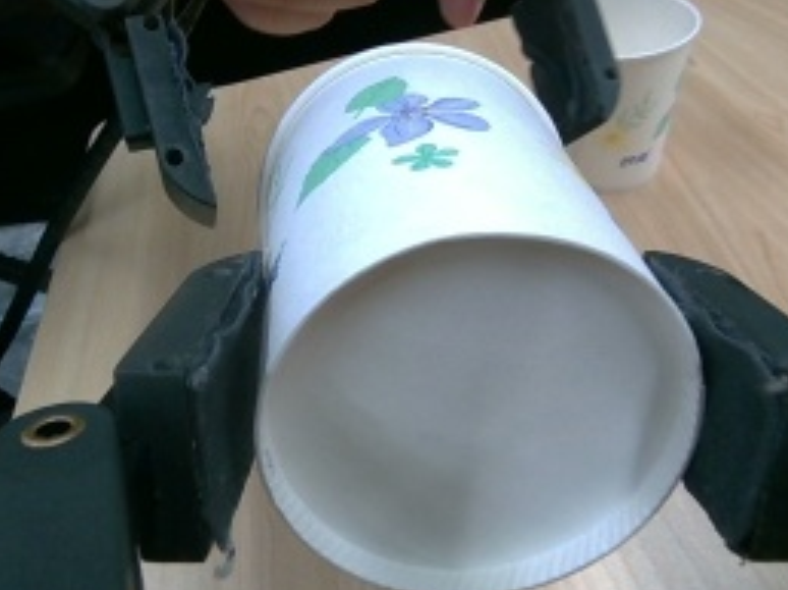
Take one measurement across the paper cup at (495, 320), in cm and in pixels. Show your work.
True span ≈ 4.6 cm
Endpoints: (271, 317), (683, 323)
Apparent span = √((683 - 271)² + (323 - 317)²) = 412 px
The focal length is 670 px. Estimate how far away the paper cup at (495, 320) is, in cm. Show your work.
Depth = focal length · true span / apparent span = 670 · 4.6 / 412 = 7.5 cm
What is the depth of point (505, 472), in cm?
8.1
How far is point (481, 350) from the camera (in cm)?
7.5
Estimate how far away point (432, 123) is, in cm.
9.1
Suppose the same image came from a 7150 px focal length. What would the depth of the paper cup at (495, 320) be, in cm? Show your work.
Depth = focal length · true span / apparent span = 7150 · 4.6 / 412 = 79.8 cm
